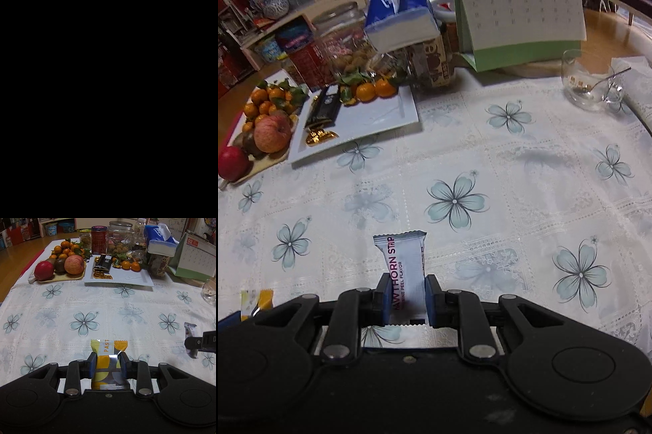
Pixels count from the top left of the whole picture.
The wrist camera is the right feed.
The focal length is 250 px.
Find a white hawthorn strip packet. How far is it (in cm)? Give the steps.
Location: (406, 264)
Edges: (399, 233), (409, 320)
Apparent size = √((409 - 399)² + (320 - 233)²) = 88 px
Physical size ≈ 5.1 cm
Distance = focal length × physical size / apparent size = 250 × 5.1 / 88 = 14.5 cm
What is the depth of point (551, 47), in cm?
32.5
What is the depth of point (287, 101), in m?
0.473
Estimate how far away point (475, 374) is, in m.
0.049
